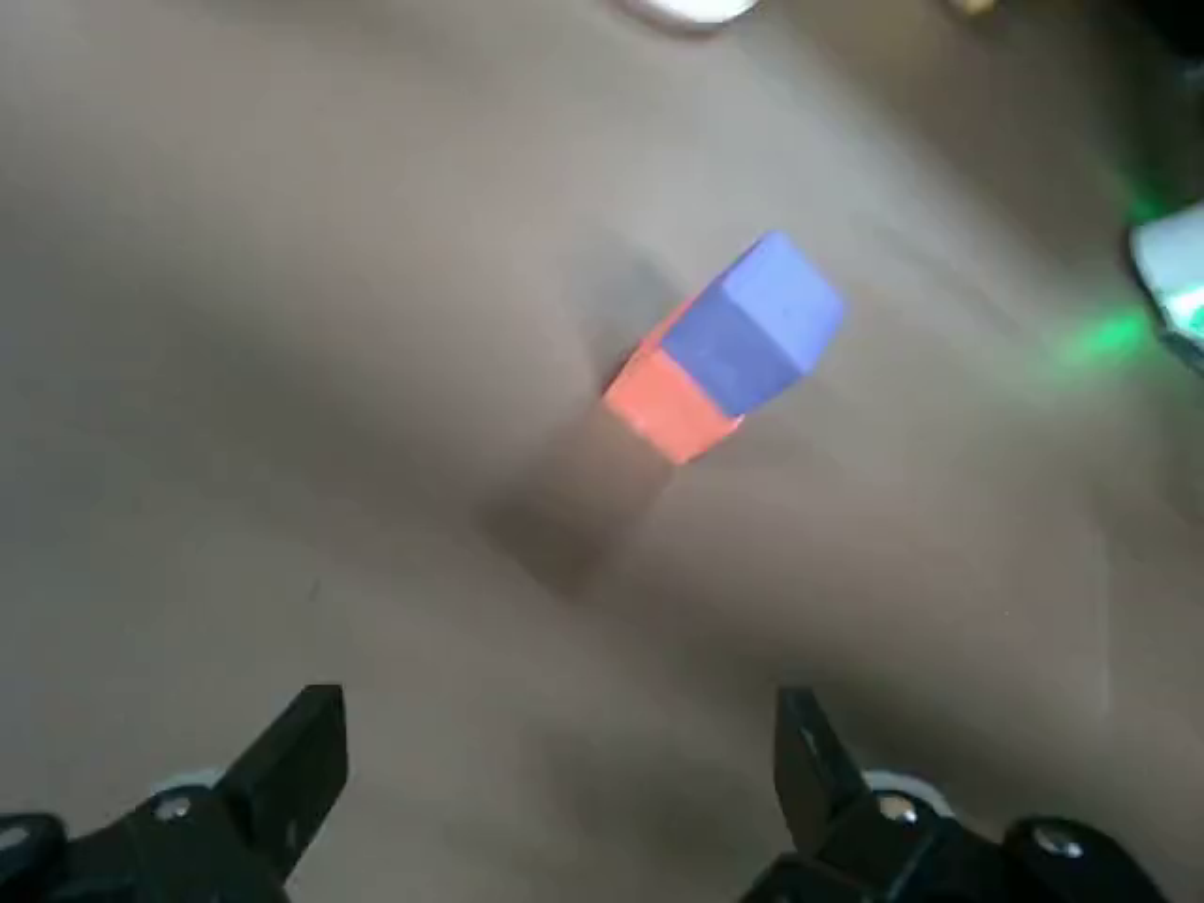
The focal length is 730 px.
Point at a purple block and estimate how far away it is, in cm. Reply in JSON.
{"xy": [759, 328], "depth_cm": 33.9}
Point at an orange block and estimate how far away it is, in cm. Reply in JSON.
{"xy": [653, 394], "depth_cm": 41.2}
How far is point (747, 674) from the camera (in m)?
0.42
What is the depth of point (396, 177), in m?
0.43
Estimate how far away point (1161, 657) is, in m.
0.63
